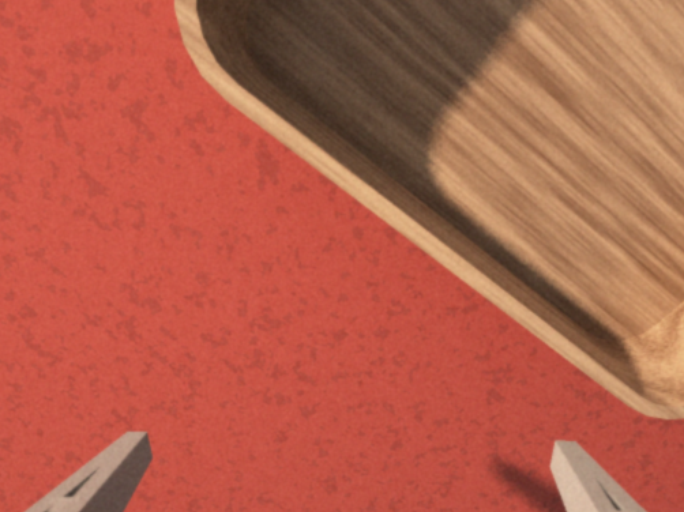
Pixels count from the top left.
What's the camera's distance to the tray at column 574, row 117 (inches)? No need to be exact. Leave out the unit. 5
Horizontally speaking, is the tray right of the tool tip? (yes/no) yes
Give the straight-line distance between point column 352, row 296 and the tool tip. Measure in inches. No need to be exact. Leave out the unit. 3
